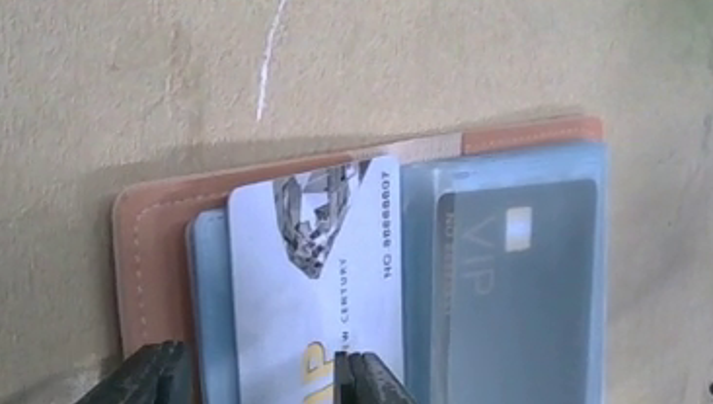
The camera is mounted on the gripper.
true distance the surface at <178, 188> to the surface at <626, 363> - 7.8in.
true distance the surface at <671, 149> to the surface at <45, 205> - 8.9in.
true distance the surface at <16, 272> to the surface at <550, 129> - 6.0in.
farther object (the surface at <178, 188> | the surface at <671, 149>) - The surface at <671, 149>.
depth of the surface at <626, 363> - 11.6in.
